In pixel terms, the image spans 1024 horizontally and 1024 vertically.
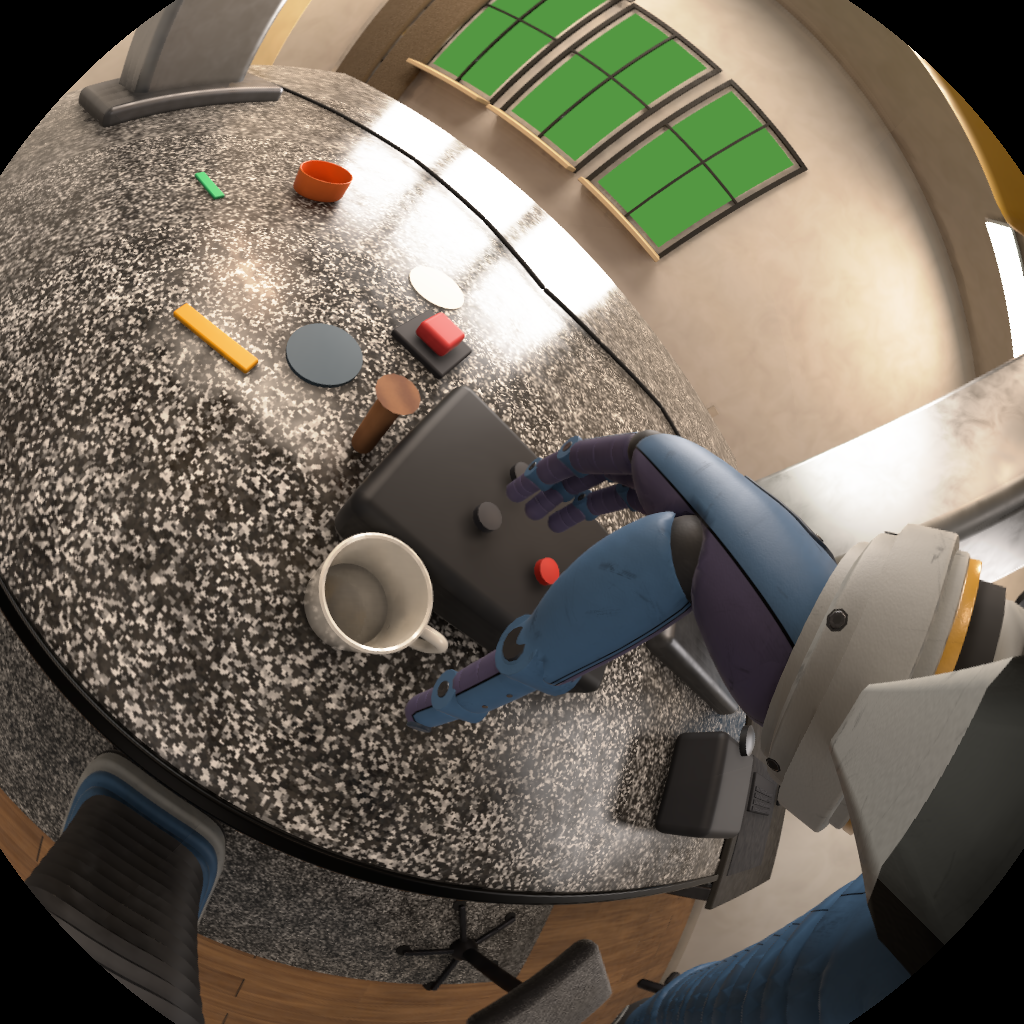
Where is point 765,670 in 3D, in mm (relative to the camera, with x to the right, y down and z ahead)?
(47, 30, 53)

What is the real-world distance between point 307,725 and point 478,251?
86.5cm

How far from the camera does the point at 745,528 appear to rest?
68mm

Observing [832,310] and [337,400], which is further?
[832,310]

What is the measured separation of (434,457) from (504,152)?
13.072 feet

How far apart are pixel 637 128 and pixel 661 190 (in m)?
0.67

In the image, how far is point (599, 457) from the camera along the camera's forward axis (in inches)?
5.99

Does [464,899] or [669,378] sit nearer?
[464,899]

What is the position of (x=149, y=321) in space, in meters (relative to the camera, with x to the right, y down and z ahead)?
(-0.382, -0.201, 0.215)

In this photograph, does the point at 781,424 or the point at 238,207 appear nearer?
the point at 238,207

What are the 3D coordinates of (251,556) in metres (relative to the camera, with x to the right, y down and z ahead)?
(-0.218, 0.037, 0.255)

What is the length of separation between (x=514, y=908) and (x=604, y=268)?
4.64m

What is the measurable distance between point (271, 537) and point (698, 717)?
2.677 feet

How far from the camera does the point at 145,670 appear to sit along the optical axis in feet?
0.53

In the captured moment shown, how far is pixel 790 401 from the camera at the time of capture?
3.09 m

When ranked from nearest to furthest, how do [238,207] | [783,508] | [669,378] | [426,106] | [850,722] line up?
[850,722] → [783,508] → [238,207] → [669,378] → [426,106]

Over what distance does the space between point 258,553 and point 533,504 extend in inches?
9.17

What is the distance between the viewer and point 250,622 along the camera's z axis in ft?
0.78

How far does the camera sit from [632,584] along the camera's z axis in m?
0.08

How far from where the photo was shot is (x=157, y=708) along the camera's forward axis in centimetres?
15.7

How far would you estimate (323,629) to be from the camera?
0.23m

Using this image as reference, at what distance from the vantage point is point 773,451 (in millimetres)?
3568

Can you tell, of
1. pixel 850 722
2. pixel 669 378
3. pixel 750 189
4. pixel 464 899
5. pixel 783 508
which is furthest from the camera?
pixel 750 189
